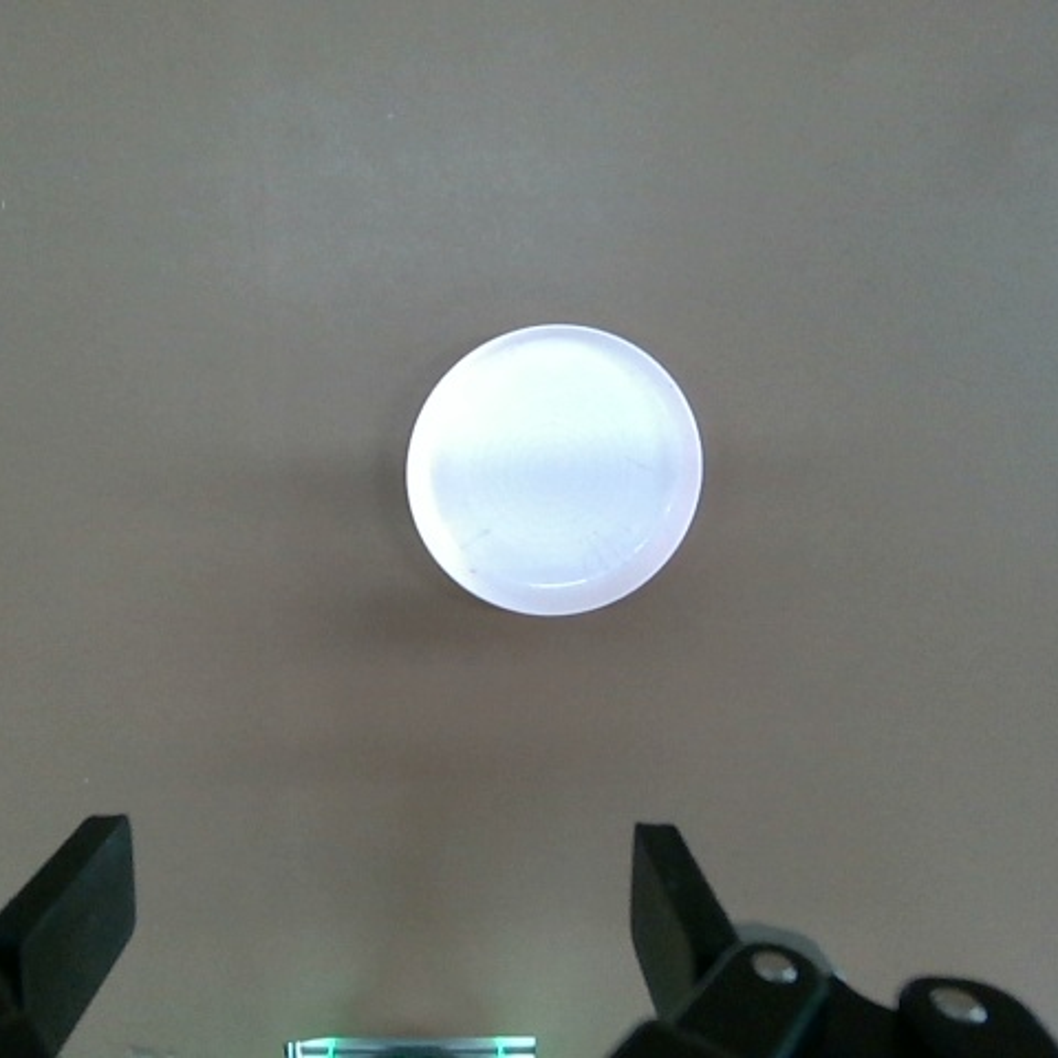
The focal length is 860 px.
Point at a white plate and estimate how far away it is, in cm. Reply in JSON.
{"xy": [556, 441], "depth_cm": 54.4}
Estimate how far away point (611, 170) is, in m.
0.507
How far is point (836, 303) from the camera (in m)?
0.525
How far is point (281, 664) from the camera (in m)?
0.586
